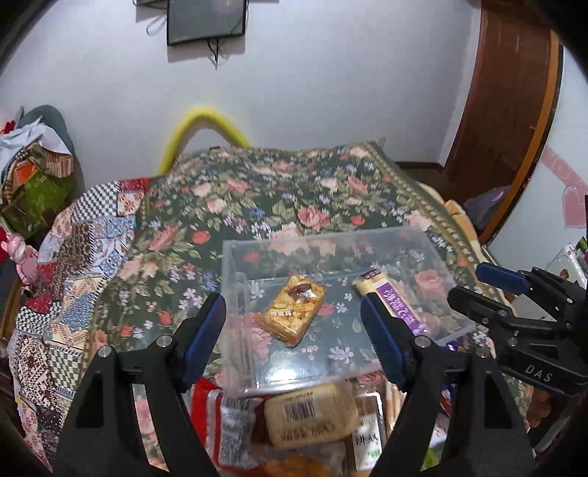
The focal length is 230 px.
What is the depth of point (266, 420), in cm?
15.3
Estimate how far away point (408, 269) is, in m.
0.306
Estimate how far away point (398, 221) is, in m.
0.391
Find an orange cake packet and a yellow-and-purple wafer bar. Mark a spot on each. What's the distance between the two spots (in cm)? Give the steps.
Orange cake packet: pixel (292, 310), depth ≈ 23.2 cm
Yellow-and-purple wafer bar: pixel (395, 299), depth ≈ 25.1 cm
Gap in the image plane ≈ 12.6 cm
Depth gap = 25.1 - 23.2 = 1.9 cm
Distance = √(gap in the image plane² + depth gap²) = √(12.6² + 1.9²) = 12.7 cm
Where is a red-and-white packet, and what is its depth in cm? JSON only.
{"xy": [232, 415], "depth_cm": 15.4}
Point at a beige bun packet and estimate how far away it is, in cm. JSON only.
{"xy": [311, 415], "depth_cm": 14.4}
